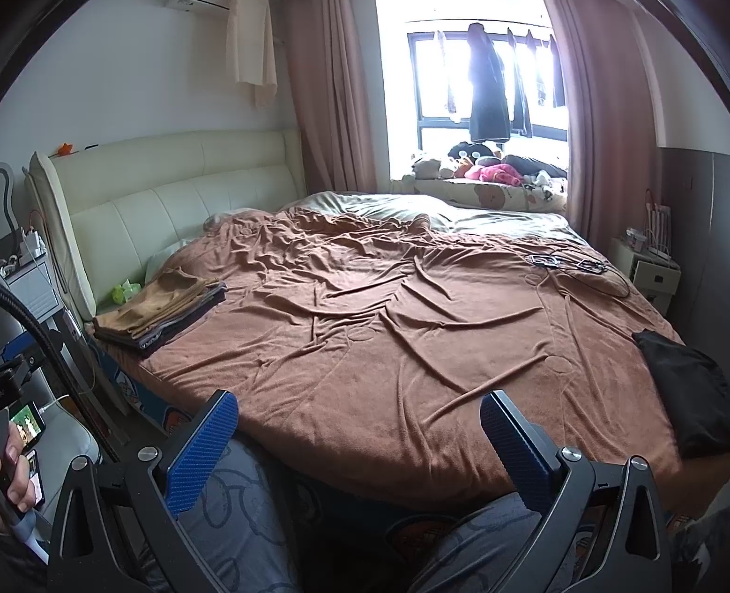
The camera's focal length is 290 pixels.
How far into the scene is the surface at column 341, row 98, counting from the camera?
Answer: The surface at column 341, row 98 sits about 1.66 m away.
Is the camera more than 0.6 m away from the surface at column 267, row 79? Answer yes or no.
Answer: Yes
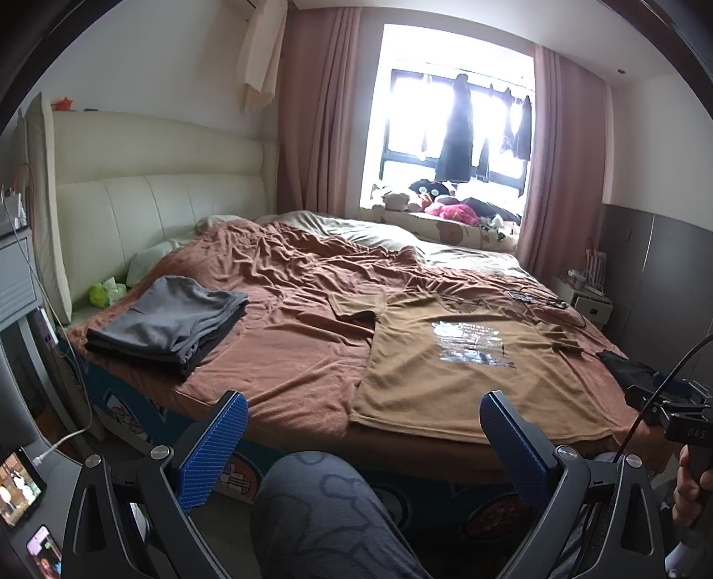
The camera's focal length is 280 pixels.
How far into the scene is the grey garment at column 173, row 322, counting from the camera?
Answer: The grey garment at column 173, row 322 sits about 0.43 m away.
Is the camera more than 0.8 m away from the shirt at column 455, row 377? Answer yes or no.
Answer: No
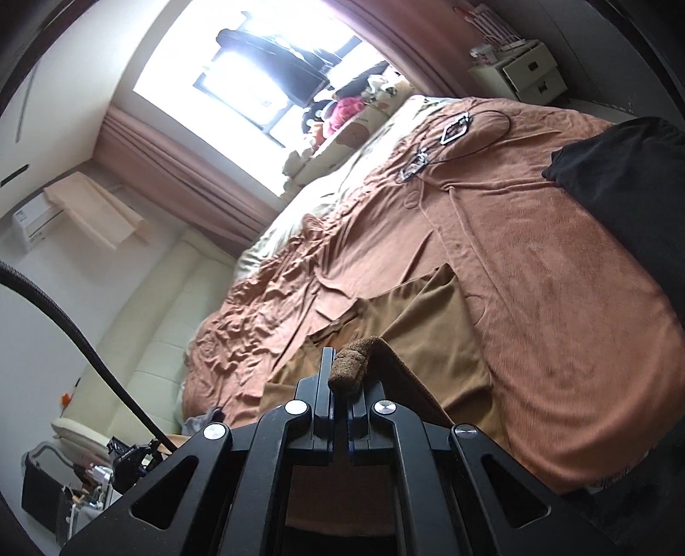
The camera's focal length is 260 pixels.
How far into the scene is the surface at column 302, row 421, counting from the camera?
Answer: The surface at column 302, row 421 sits about 0.08 m away.
Is the camera more than 0.58 m away from the surface at column 128, row 342? Answer yes or no.
Answer: Yes
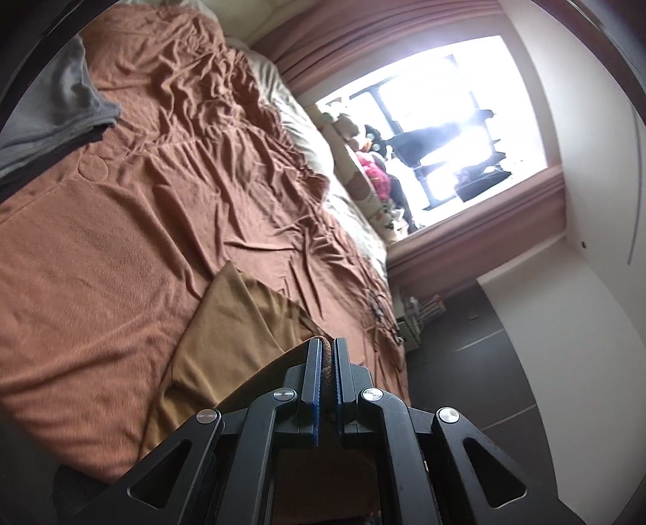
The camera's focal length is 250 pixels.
How far into the scene is the tan garment at column 242, row 323, counting from the camera?
Answer: The tan garment at column 242, row 323 sits about 0.36 m away.
Is the camera more than 0.094 m away from the bed at column 120, row 242? Answer yes or no.
Answer: Yes
